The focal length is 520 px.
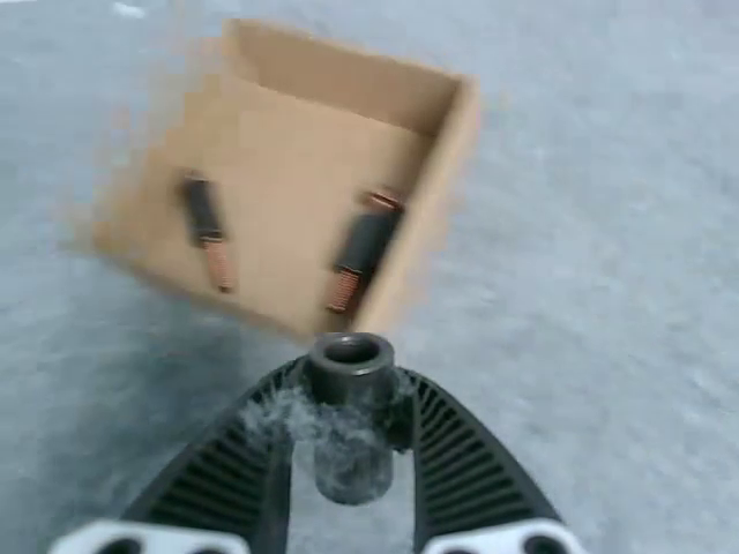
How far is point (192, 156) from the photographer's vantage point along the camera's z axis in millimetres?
297

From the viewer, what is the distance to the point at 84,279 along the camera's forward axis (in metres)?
0.29

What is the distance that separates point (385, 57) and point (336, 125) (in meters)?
0.06

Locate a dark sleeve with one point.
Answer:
(349,359)

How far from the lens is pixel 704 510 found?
0.716 ft

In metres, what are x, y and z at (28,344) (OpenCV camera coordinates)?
(-0.190, 0.036, 0.279)

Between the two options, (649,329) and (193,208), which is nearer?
(649,329)

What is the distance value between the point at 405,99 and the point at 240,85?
0.10 meters

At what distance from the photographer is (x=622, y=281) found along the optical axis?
265 mm

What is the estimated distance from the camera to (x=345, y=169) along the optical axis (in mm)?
307

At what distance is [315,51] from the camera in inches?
11.47

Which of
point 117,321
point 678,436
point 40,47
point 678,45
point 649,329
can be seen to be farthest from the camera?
point 40,47

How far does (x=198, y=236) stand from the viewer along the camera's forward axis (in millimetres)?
283

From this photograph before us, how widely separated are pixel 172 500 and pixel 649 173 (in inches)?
11.46

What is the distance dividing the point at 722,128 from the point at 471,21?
0.17 meters

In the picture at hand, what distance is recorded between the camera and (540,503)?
3.29 inches

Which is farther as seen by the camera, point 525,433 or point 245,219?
point 245,219

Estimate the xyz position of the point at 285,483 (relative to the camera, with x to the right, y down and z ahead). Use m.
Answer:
(-0.018, 0.039, 0.099)
